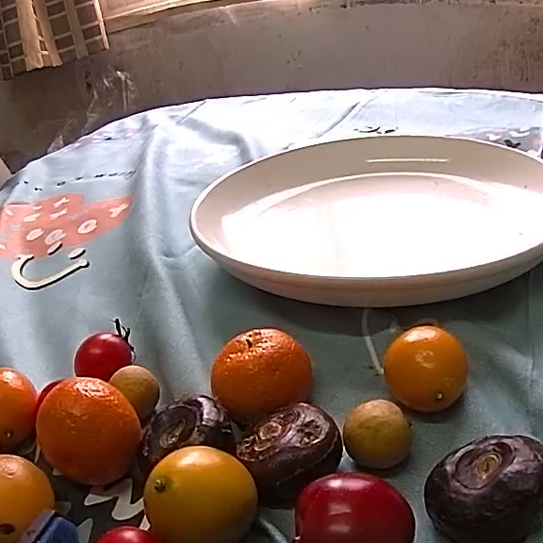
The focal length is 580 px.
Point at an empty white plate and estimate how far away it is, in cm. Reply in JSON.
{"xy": [385, 218], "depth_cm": 39.7}
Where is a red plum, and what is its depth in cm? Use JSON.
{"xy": [353, 532], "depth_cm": 16.8}
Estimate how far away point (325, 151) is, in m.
0.47
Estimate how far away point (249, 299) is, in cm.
33.6
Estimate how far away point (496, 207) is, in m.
0.39
